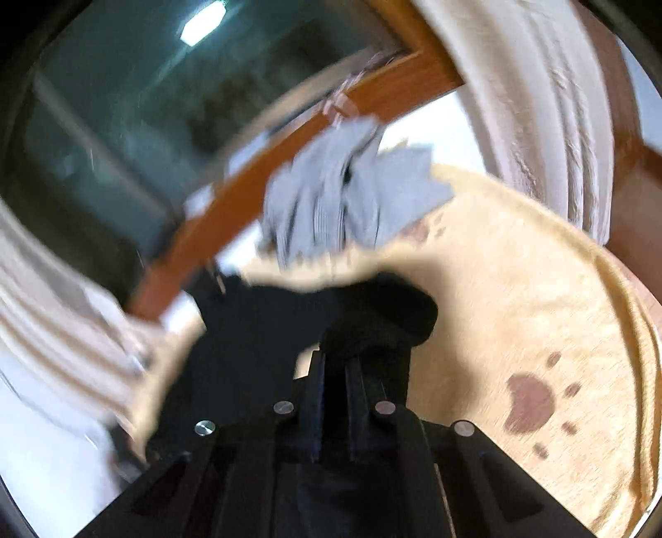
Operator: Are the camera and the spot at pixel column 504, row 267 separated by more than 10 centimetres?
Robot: yes
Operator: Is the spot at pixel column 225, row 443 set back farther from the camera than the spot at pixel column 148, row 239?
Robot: no
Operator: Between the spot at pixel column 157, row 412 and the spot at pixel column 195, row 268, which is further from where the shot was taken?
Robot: spot at pixel column 195, row 268
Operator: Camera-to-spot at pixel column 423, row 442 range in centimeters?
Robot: 5.9
